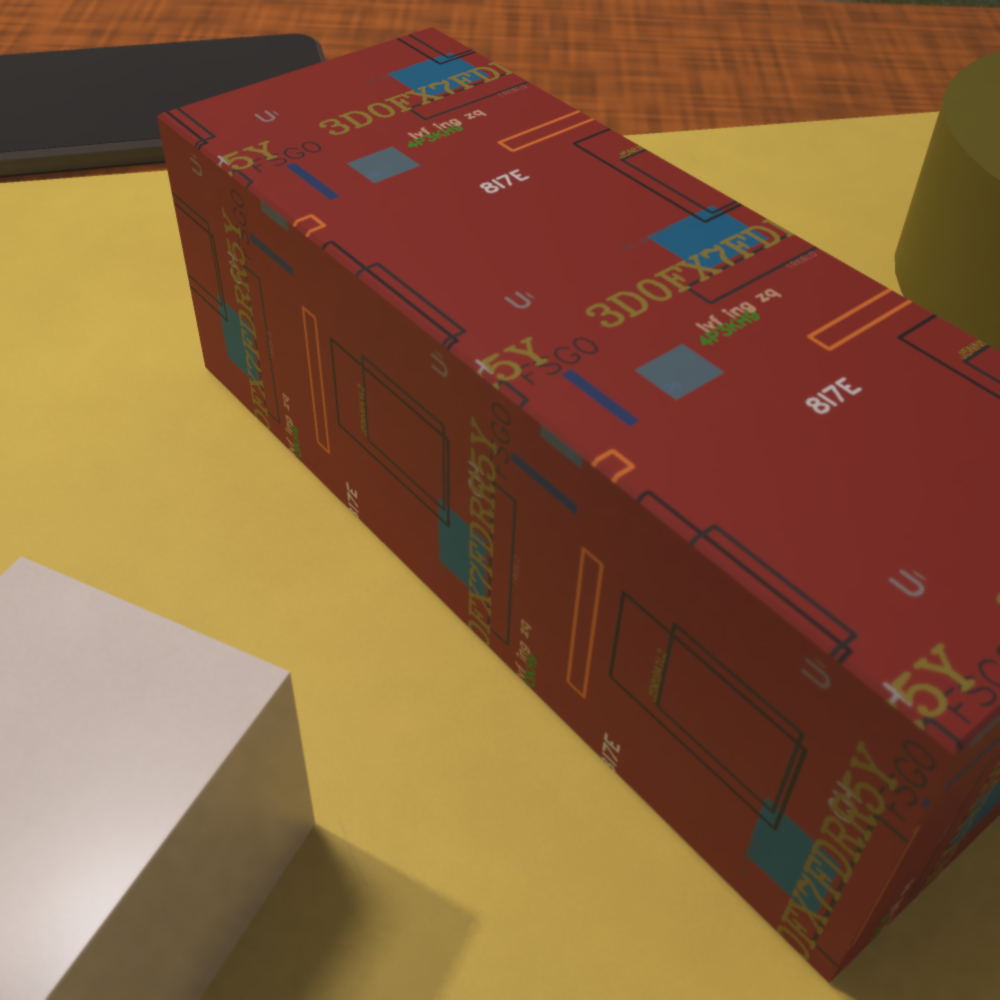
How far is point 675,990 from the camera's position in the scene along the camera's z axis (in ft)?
0.63

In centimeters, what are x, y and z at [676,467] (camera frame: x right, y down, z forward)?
(2.7, -0.5, 17.8)

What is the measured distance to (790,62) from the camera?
433mm

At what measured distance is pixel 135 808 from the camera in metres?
0.16

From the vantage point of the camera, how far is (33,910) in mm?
151

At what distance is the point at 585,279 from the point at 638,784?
0.09 metres

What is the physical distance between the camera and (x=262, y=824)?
18.9 cm

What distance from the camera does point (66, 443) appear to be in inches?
10.98

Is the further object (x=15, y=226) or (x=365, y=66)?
(x=15, y=226)

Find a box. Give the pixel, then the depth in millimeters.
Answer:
[629, 455], 179 millimeters

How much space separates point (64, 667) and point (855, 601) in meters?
0.12

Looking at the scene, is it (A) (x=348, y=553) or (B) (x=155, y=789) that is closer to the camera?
(B) (x=155, y=789)

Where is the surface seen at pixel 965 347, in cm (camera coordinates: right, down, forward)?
(7.9, -2.6, 20.0)

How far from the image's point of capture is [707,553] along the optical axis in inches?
6.54

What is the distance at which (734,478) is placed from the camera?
0.18 meters

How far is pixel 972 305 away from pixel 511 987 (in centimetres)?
20.8

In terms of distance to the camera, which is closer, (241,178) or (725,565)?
(725,565)

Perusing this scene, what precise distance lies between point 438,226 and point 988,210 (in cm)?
14.8
